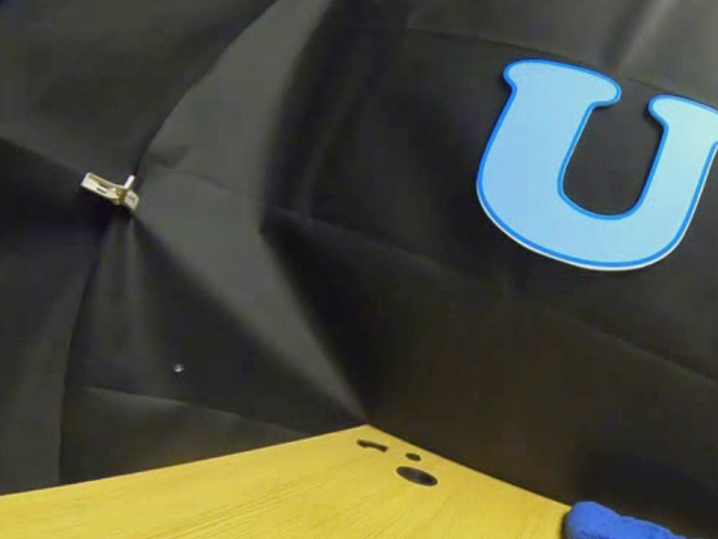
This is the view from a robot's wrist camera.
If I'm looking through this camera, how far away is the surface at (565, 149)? Approximately 65.6 cm
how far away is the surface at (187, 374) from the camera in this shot Approximately 72.6 cm
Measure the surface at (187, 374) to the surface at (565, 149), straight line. Approximately 69.0 cm
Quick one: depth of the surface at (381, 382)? Approximately 75.7 cm
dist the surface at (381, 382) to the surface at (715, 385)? Approximately 51.7 cm
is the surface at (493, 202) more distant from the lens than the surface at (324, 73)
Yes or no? No
